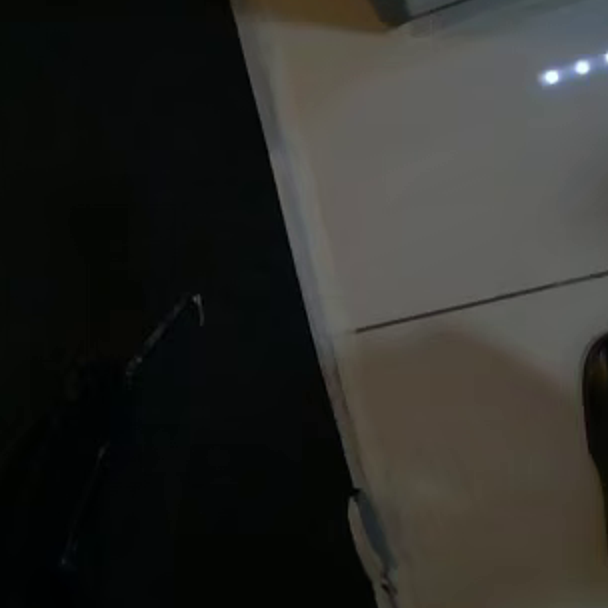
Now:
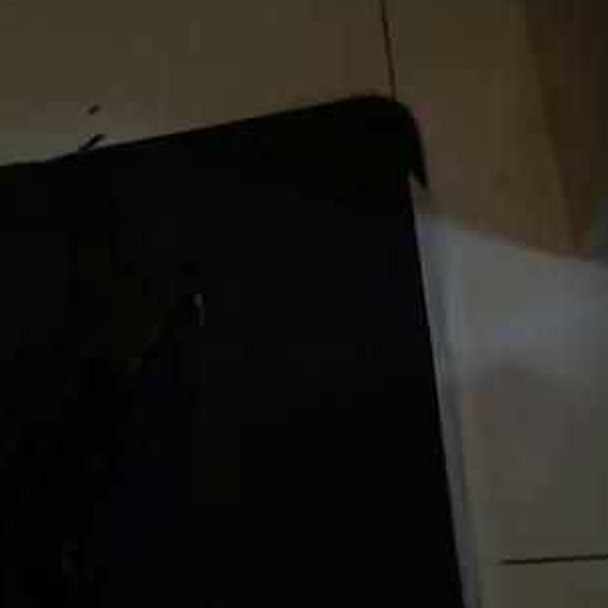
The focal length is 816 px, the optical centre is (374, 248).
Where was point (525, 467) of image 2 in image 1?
[357, 235]
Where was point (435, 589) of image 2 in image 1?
[285, 359]
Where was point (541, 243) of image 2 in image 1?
[354, 23]
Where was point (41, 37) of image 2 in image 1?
out of view
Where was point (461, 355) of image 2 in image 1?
[288, 139]
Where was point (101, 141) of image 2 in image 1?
out of view
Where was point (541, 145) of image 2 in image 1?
out of view
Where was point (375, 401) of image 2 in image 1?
[212, 193]
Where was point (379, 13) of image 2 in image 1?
out of view
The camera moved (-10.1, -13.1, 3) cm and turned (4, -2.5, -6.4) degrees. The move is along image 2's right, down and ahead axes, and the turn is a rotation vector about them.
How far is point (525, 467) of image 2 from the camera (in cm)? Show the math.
Match in image 1: (357, 235)
Lens distortion: small
With the camera's turn undone = (357, 235) rotated by (-4, 2.5, 6.4) degrees = (391, 292)
Parallax in y = 292 - 467 = -175 px
Pixels from centre = 292 - 248 = 44 px
Depth = (focal length * move down - pixels from centre * move ahead) / parallax = (816 * (-13.1) - 44 * 3) / (-175) = (-10689.6 - 132) / (-175) = -10821.6 / (-175) = 61.8 cm
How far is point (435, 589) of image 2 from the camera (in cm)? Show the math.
Match in image 1: (285, 359)
Lens distortion: small
With the camera's turn undone = (285, 359) rotated by (-4, 2.5, 6.4) degrees = (305, 408)
Parallax in y = 408 - 589 = -181 px
Pixels from centre = 408 - 248 = 160 px
Depth = (focal length * move down - pixels from centre * move ahead) / parallax = (816 * (-13.1) - 160 * 3) / (-181) = (-10689.6 - 480) / (-181) = -11169.6 / (-181) = 61.7 cm
